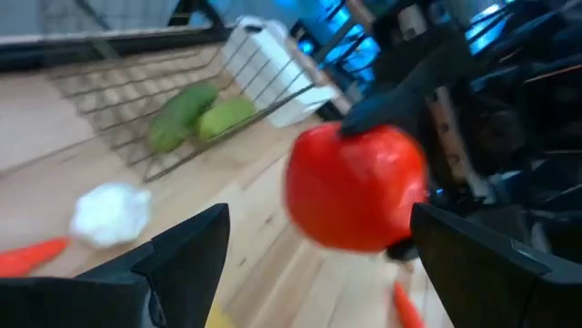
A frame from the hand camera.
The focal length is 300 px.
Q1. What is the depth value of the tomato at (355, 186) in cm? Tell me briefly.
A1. Looks like 13.9 centimeters.

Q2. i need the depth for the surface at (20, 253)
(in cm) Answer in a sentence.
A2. It's 21.5 centimeters away.

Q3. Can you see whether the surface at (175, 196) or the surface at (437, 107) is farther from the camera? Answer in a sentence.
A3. The surface at (175, 196) is deeper.

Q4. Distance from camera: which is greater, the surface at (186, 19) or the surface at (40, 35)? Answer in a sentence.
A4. The surface at (186, 19) is the farther one.

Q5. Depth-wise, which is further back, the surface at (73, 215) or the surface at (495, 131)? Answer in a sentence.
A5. The surface at (73, 215) is more distant.

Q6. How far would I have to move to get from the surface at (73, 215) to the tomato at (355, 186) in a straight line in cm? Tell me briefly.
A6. 26.4 centimeters or so.

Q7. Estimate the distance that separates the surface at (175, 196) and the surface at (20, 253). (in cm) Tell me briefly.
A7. Somewhere around 14.3 centimeters.

